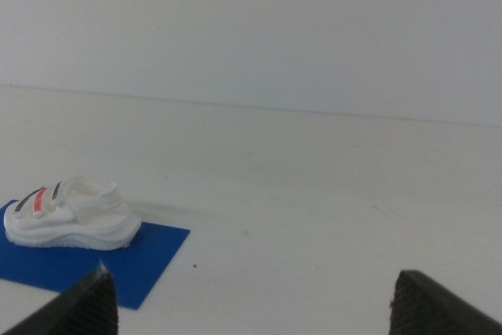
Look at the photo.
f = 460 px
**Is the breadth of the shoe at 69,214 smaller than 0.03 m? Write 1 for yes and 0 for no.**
0

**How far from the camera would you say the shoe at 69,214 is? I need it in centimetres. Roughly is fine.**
Approximately 38 cm

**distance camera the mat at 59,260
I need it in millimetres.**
Approximately 384 mm

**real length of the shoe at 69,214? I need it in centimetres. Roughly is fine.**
Approximately 11 cm

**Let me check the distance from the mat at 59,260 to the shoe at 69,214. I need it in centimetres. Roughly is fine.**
Approximately 4 cm

